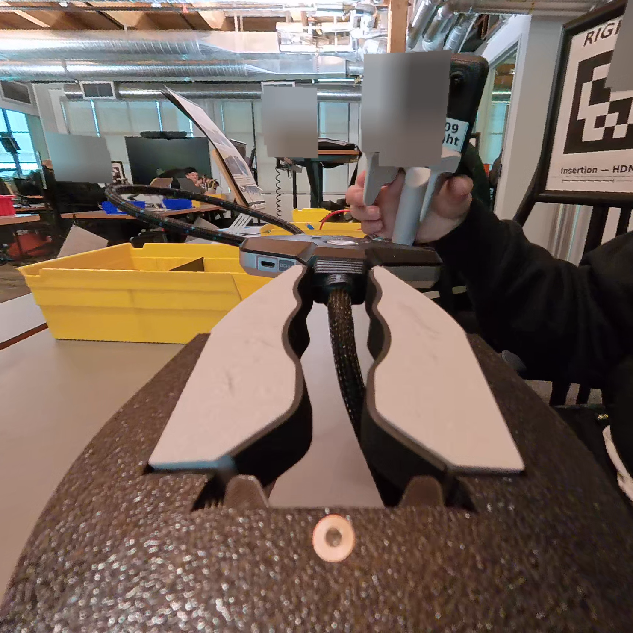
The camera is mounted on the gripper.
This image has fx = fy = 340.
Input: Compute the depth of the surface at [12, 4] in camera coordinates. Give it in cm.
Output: 415.4cm
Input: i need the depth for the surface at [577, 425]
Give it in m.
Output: 0.363m
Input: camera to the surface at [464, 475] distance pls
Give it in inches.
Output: 2.4in
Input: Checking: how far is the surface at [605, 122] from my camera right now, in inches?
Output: 21.1in
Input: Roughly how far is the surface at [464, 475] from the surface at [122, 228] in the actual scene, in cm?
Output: 386.6cm
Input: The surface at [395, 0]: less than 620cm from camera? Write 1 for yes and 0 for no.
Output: 1
